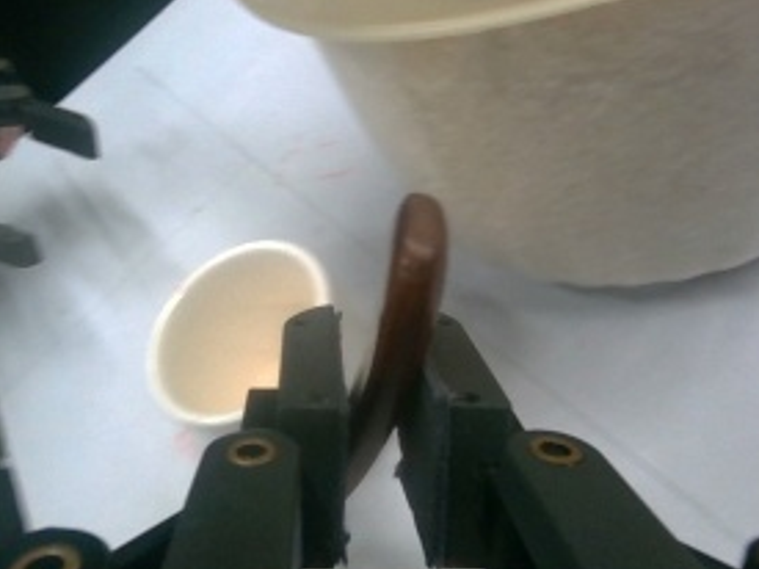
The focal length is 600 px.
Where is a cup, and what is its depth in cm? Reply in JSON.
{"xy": [213, 352], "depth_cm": 21.1}
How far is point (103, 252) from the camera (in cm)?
36.0
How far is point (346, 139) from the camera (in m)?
0.309
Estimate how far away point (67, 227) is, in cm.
39.0
